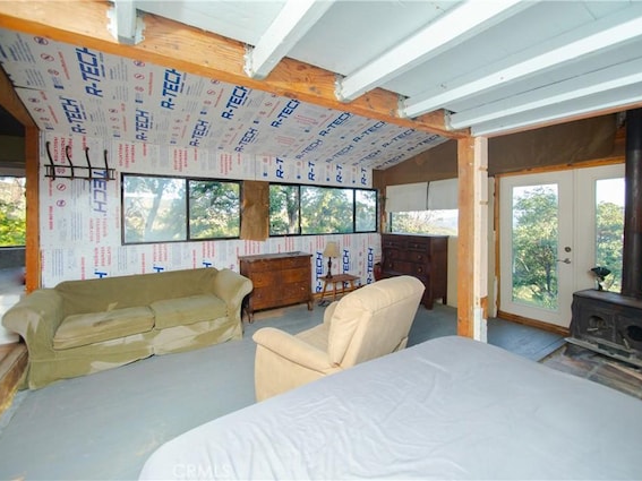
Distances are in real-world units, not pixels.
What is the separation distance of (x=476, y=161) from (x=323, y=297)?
3.12 metres

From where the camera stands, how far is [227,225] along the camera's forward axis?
14.2 ft

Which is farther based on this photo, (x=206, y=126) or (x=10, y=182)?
(x=206, y=126)

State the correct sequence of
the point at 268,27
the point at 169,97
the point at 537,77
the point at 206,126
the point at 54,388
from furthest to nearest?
the point at 206,126 > the point at 169,97 > the point at 54,388 > the point at 537,77 > the point at 268,27

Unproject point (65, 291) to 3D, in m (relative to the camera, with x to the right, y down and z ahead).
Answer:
(-2.52, 0.50, 3.10)

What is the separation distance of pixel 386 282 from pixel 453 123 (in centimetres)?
149

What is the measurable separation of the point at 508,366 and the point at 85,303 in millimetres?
3677

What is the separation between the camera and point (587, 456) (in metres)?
0.91

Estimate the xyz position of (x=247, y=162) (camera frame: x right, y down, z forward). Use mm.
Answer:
(-1032, -1100, 4385)

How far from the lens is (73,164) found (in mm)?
3341

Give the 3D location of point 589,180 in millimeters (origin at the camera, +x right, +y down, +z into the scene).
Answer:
(2838, -636, 3237)

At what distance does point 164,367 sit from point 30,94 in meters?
2.61

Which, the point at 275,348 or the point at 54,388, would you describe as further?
the point at 54,388

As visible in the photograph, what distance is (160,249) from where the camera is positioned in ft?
12.6

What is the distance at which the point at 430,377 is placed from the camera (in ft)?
4.45

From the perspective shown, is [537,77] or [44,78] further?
[44,78]

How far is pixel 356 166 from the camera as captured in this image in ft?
17.9

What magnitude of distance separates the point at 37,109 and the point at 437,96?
346 cm

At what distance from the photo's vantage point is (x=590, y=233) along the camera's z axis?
3255 mm

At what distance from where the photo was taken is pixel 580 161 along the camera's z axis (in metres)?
3.28

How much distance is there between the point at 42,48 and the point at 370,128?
324 centimetres

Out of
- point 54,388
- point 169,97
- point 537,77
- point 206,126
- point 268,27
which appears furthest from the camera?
point 206,126

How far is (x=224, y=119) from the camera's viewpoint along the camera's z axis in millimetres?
3451
